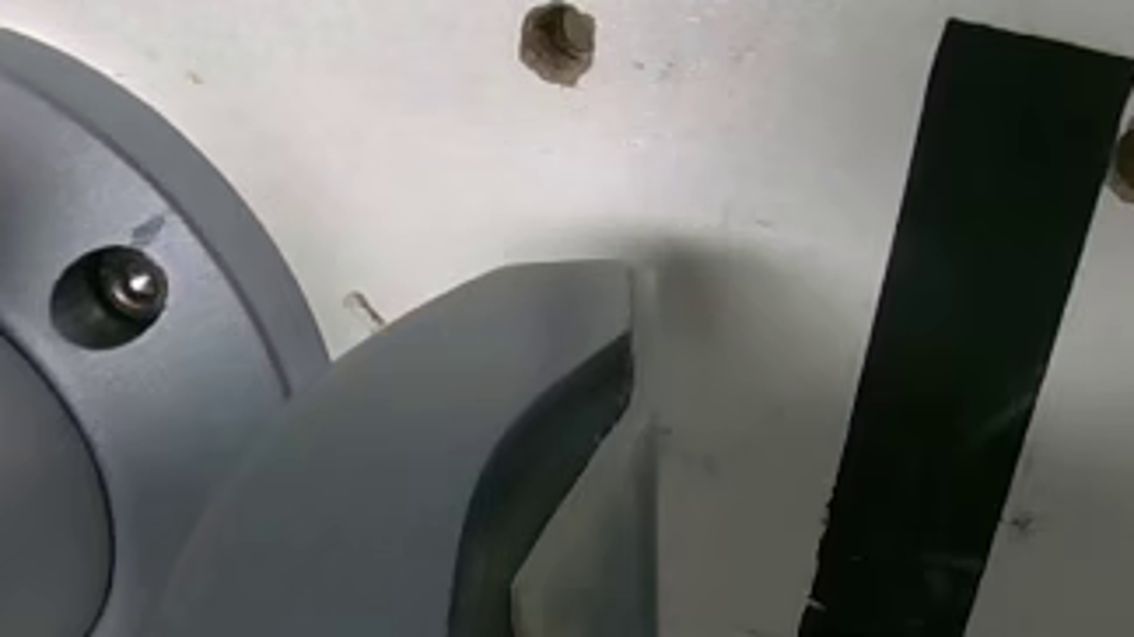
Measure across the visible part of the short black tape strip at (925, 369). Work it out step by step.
Physical span ≈ 1.9 cm
Edges: (865, 354), (1038, 397)
Span in pixels = √((1038 - 865)² + (397 - 354)²) = 178 px
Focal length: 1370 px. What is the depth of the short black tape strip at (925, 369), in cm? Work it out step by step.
Distance from the camera = focal length × physical span / span in pixels = 1370 × 1.9 / 178 = 14.6 cm
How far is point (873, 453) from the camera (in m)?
0.157
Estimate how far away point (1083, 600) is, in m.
0.159
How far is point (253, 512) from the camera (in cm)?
8.9
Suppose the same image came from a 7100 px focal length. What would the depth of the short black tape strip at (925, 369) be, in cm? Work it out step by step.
Distance from the camera = focal length × physical span / span in pixels = 7100 × 1.9 / 178 = 75.8 cm
